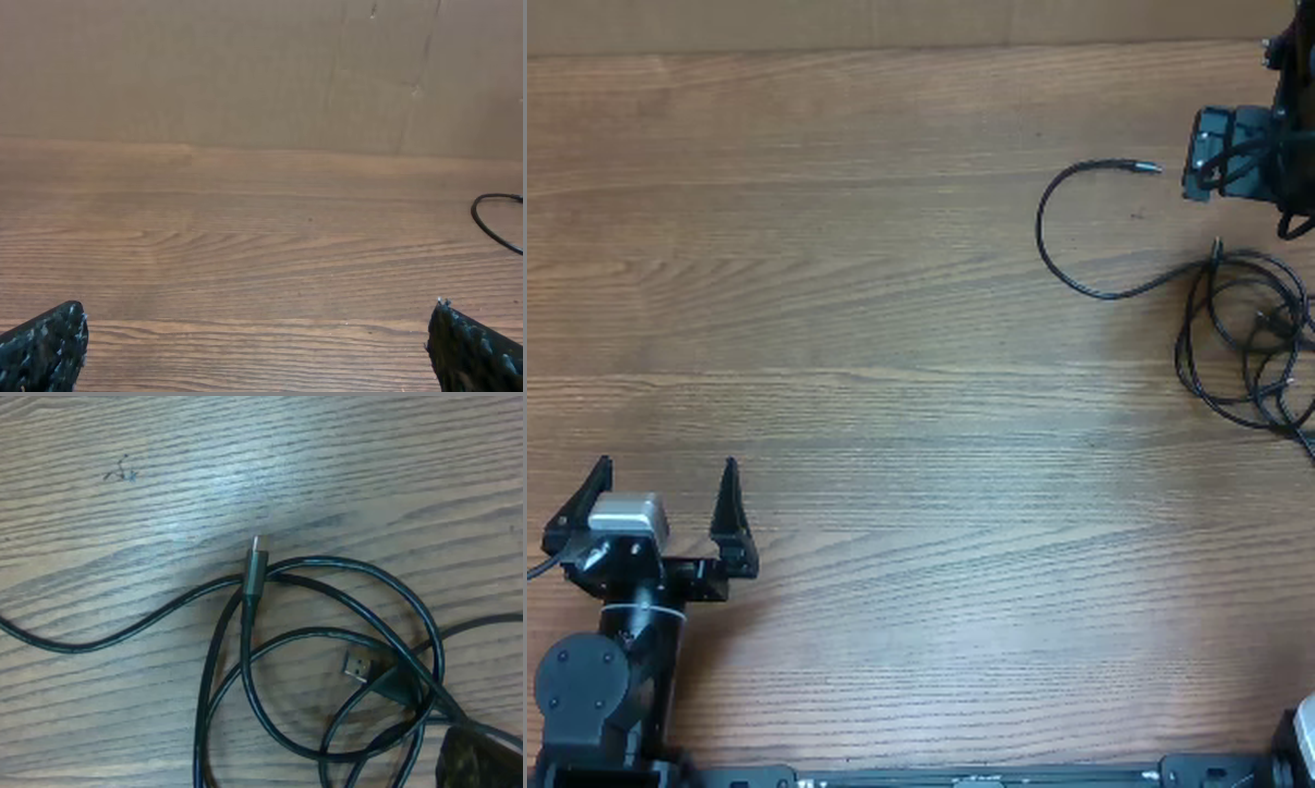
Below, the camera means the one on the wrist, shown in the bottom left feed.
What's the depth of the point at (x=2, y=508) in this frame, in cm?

around 26.3cm

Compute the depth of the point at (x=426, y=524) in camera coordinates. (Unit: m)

around 0.271m

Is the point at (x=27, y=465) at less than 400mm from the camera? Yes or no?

yes

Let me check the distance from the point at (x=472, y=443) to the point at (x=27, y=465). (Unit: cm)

around 23.4cm

